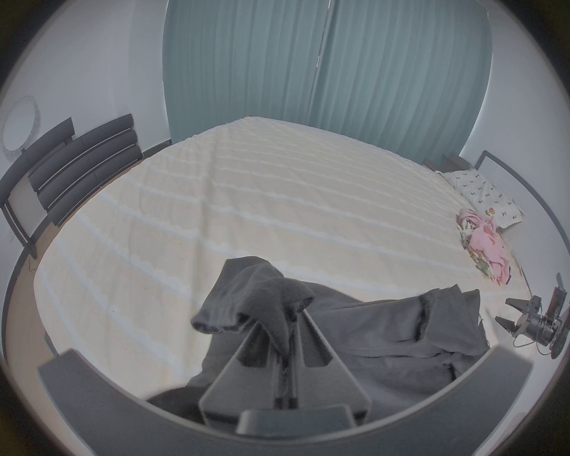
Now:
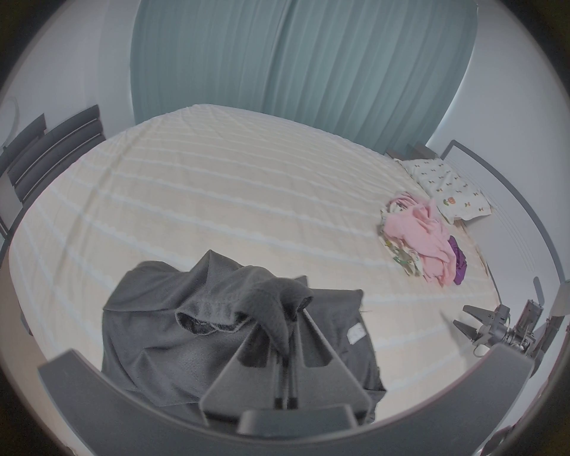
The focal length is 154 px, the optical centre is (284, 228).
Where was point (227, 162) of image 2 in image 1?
[346, 184]
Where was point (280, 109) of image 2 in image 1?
[326, 123]
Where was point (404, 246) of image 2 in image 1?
[482, 256]
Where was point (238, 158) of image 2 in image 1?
[349, 179]
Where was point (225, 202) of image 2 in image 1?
[378, 227]
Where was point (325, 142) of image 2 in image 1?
[388, 159]
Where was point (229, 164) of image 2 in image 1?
[349, 186]
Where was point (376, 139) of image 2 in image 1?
[415, 150]
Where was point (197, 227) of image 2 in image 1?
[378, 254]
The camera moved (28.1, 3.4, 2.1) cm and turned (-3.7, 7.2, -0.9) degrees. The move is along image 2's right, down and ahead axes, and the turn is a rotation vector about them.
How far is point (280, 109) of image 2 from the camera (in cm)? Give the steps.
Match in image 1: (326, 123)
Lens distortion: too large to triangulate
Depth by eye ≈ 115.9 cm
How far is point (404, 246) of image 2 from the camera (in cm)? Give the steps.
Match in image 1: (482, 256)
Lens distortion: too large to triangulate
Depth by eye ≈ 29.5 cm
